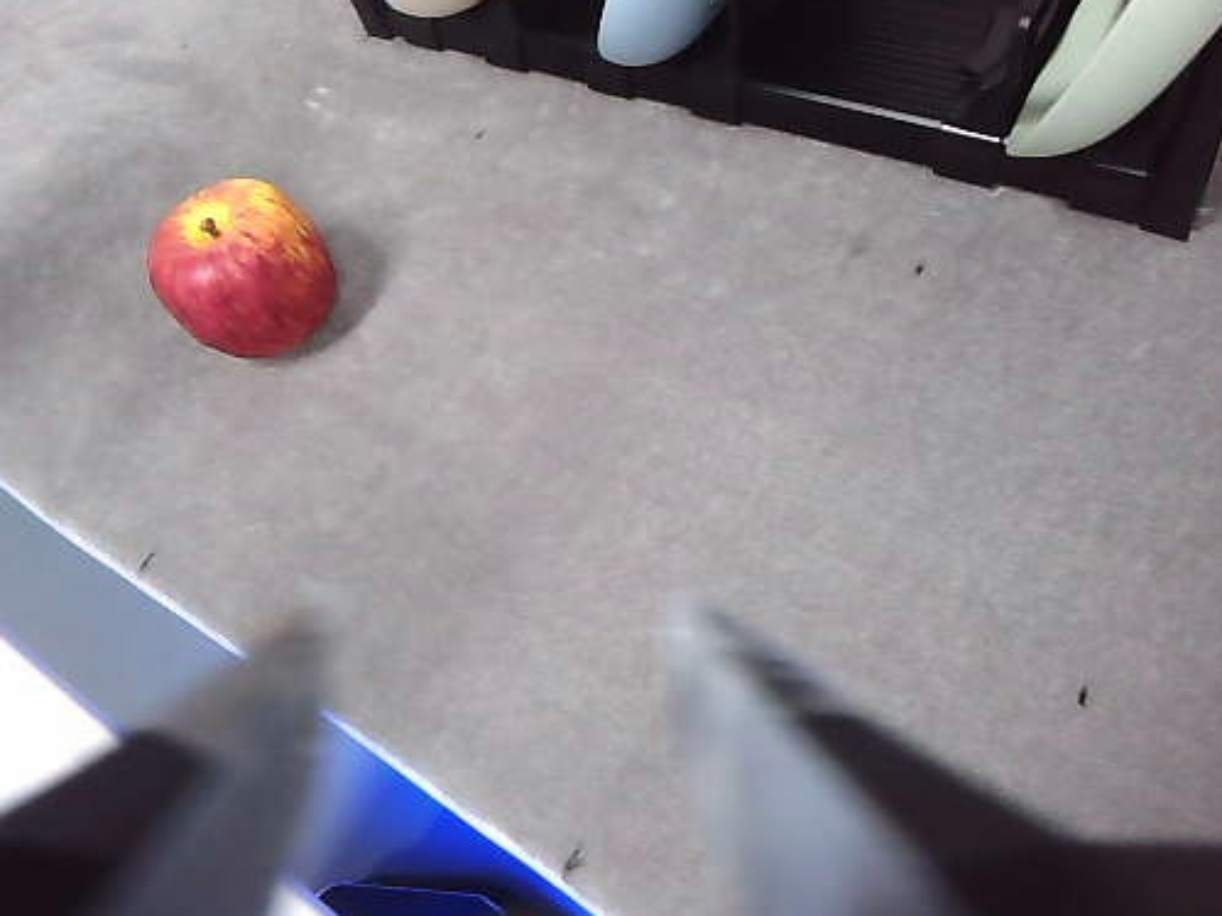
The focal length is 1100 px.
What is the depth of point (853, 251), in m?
0.432
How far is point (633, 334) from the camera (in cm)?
44.4
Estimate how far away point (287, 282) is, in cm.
45.8
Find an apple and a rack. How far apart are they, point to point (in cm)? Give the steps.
Apple: at (241, 270), depth ≈ 44.7 cm
Rack: at (895, 37), depth ≈ 47.2 cm
Difference across the image ≈ 29.1 cm
Depth difference = 47.2 - 44.7 = 2.5 cm
Total distance = √(difference across the image² + depth difference²) = √(29.1² + 2.5²) = 29.2 cm
